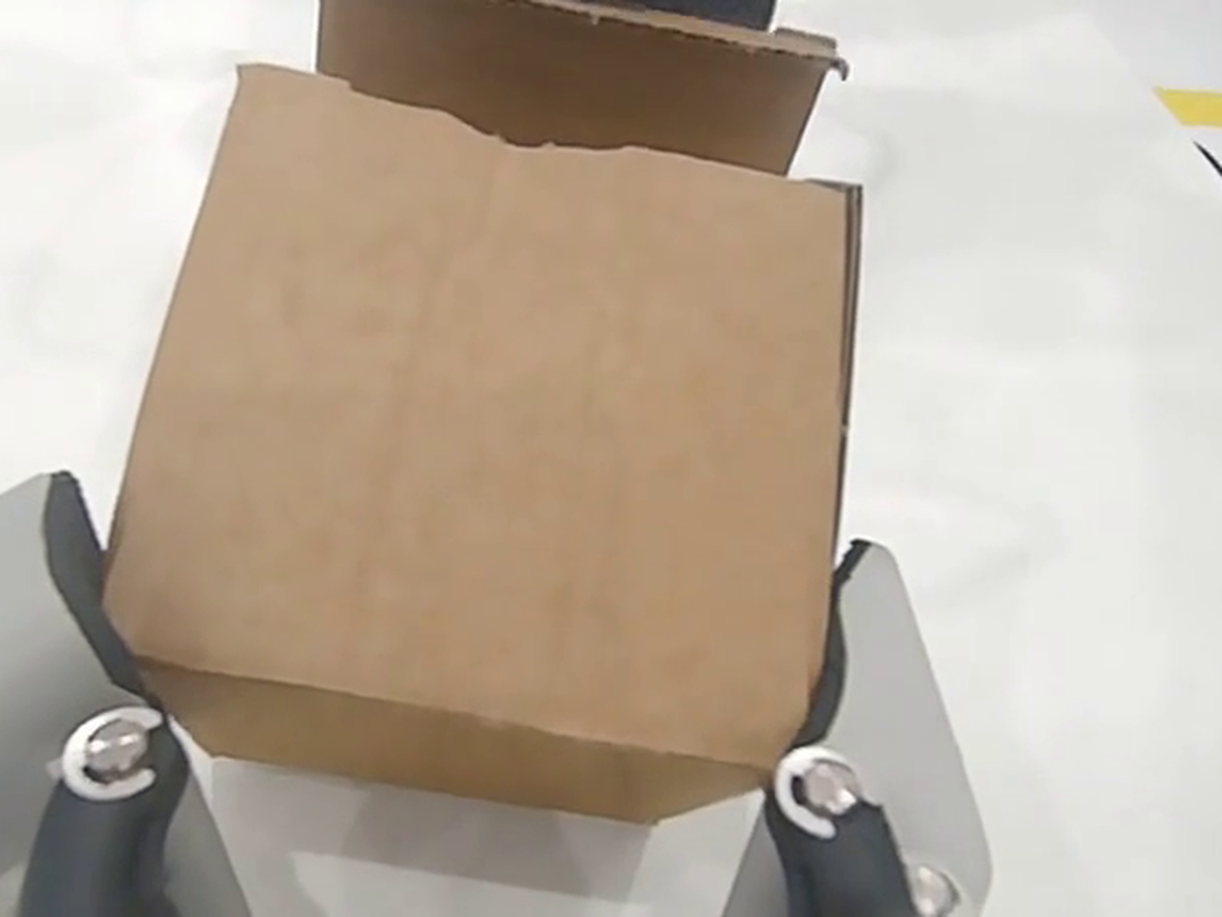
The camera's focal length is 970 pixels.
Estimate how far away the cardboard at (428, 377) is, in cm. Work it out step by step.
Real span ~ 8.3 cm
Edges: (166, 321), (841, 466)
Apparent span = sqrt((841 - 166)**2 + (466 - 321)**2) = 690 px
Distance from the camera = focal length * real span / apparent span = 970 * 8.3 / 690 = 11.7 cm
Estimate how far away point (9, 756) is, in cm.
9.2
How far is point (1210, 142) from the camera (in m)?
1.452
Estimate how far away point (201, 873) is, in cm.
9.2
